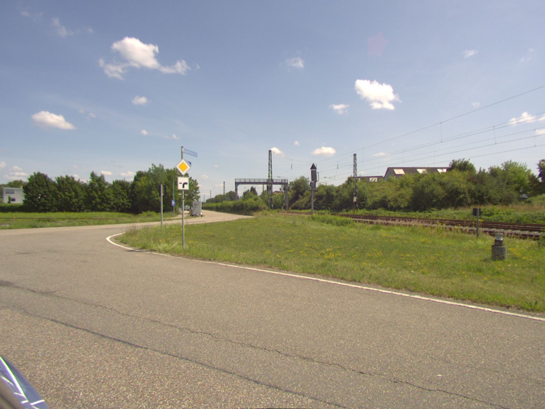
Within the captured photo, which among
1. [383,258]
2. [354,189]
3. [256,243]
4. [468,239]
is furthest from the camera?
[354,189]

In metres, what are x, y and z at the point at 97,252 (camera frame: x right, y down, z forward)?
(-5.41, 1.44, 10.62)

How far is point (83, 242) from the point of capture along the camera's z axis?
14.0 meters

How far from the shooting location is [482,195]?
151 feet

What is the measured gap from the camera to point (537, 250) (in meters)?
12.4

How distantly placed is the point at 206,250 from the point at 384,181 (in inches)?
2776

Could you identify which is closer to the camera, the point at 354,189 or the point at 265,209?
the point at 265,209

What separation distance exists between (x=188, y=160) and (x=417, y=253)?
8.42m

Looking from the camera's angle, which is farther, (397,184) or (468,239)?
(397,184)

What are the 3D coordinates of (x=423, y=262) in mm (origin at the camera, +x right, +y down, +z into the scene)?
(3957, 1490, 8832)

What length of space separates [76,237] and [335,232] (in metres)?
14.5

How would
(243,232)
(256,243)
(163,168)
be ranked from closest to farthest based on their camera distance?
(256,243) → (243,232) → (163,168)

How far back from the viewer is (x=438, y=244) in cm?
1533

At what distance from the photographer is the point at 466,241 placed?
15.6m

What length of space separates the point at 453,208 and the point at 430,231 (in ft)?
84.6

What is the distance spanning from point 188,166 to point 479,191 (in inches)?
1853

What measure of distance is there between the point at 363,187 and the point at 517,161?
26661 mm

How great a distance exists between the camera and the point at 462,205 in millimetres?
46419

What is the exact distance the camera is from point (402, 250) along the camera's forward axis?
473 inches

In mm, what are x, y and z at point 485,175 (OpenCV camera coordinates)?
(30364, -4034, 47827)

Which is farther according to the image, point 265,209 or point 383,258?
point 265,209

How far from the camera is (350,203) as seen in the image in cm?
7108

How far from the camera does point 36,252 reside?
10589 mm
